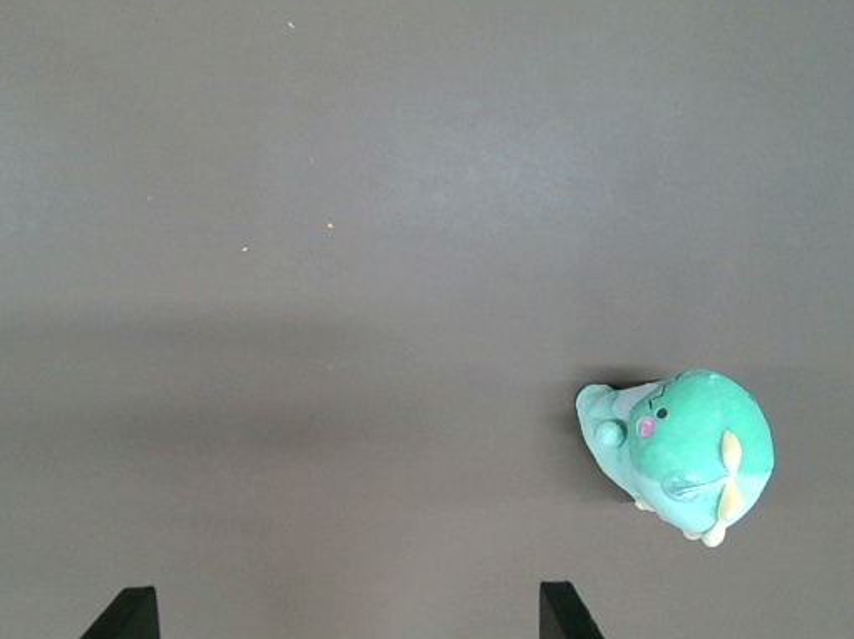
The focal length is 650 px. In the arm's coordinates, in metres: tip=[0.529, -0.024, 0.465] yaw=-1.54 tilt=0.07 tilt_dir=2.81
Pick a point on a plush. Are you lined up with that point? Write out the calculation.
Plush: at (682, 454)
Going straight down, the gripper lands at: (387, 336)
Error right in the picture ~ 0.217 m
Error up in the picture ~ -0.066 m
Picture right, in the arm's axes = (cos(yaw), sin(yaw)) = (cos(-1.54), sin(-1.54)) = (0.031, -1.000)
Picture up, in the arm's axes = (-sin(yaw), cos(yaw)) = (1.000, 0.031)
Move = error right * picture right + error up * picture up = 0.217 * (0.031, -1.000) + (-0.066) * (1.000, 0.031) = (-0.059, -0.219) m
New position = tip + move = (0.529, -0.024) + (-0.059, -0.219) = (0.470, -0.243) m
Distance to move = sqrt((-0.059)**2 + (-0.219)**2) = 0.227 m
Lined up (within 0.02 m)? 0.227 >= 0.02, so no
